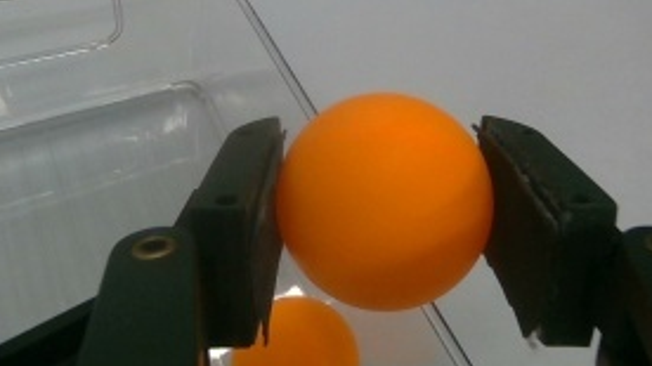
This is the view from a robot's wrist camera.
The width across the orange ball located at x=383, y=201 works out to 3 cm.
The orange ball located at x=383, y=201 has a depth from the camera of 7 cm.
